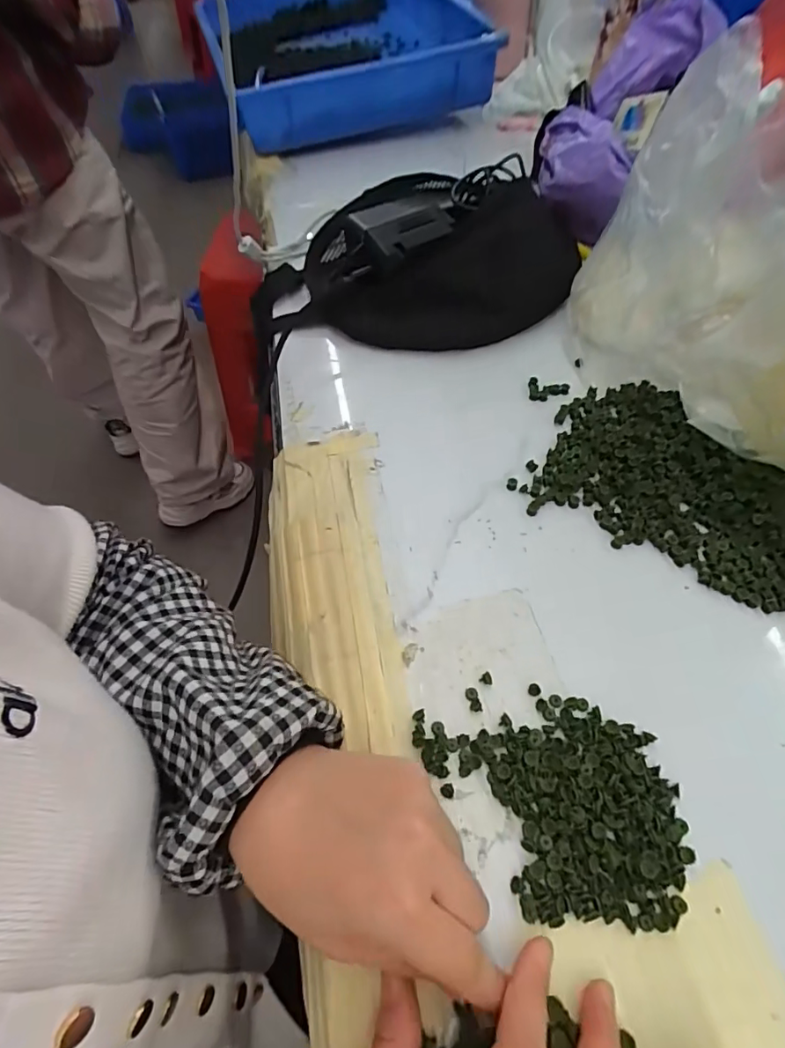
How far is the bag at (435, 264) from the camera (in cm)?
48.2
